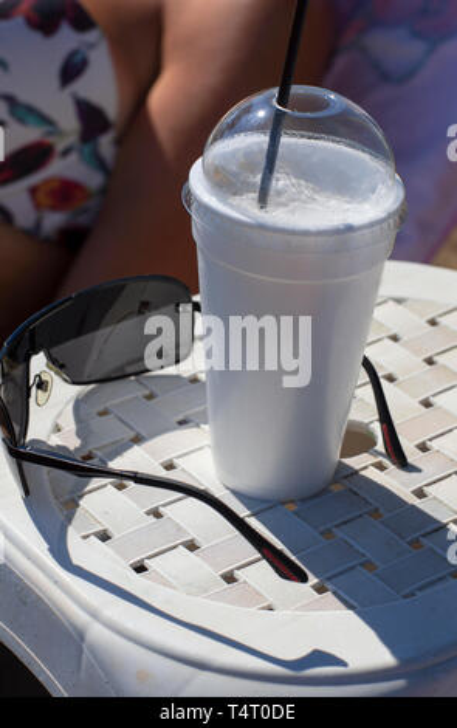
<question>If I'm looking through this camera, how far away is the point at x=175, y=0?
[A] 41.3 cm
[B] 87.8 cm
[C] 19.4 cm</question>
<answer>[B] 87.8 cm</answer>
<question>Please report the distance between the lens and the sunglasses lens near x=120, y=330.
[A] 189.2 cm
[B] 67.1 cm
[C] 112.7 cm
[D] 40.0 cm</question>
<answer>[B] 67.1 cm</answer>
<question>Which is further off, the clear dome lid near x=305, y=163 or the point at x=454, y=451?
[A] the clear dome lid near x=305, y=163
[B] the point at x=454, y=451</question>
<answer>[B] the point at x=454, y=451</answer>
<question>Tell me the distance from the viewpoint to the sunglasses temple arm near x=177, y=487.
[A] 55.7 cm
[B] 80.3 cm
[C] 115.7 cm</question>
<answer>[A] 55.7 cm</answer>
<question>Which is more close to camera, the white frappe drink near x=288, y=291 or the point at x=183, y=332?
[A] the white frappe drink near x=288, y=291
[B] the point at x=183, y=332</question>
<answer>[A] the white frappe drink near x=288, y=291</answer>
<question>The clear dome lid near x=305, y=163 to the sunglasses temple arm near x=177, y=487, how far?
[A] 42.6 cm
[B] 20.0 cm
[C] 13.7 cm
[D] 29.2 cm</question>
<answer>[C] 13.7 cm</answer>
